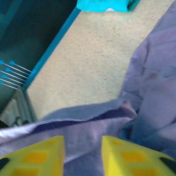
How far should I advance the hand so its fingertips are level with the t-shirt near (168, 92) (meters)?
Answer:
About 0.120 m.
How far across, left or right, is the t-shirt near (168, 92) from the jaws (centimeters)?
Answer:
Right 12.8 cm.
